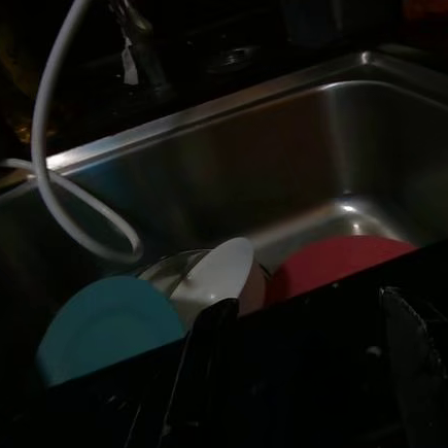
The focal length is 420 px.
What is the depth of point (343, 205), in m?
0.50
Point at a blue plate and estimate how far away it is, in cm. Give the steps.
Location: (117, 318)
Endpoints: (38, 348), (166, 299)
Size in the image = √((166 − 38)² + (348 − 299)²) = 137 px
Physical size ≈ 11.3 cm
Distance from the camera = focal length × physical size / size in the image = 420 × 11.3 / 137 = 34.6 cm
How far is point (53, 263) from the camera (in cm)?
42.9
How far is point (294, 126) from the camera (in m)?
0.44
